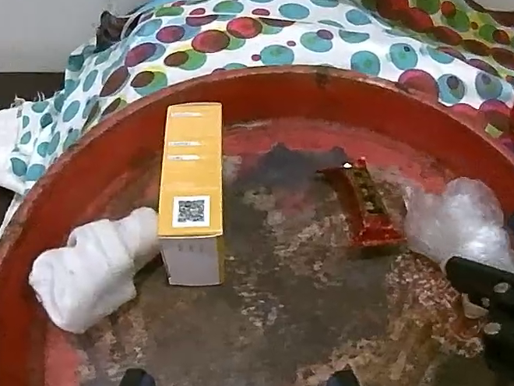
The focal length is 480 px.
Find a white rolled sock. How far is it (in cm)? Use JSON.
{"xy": [90, 273], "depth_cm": 21.5}
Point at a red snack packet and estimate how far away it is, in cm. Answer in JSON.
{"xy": [367, 205], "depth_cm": 25.7}
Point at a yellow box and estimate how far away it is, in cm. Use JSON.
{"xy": [191, 182], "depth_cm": 22.7}
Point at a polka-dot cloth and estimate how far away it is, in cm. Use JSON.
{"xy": [325, 26], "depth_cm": 33.7}
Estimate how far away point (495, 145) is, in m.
0.26
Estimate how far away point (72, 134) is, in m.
0.39
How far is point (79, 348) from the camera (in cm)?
23.7
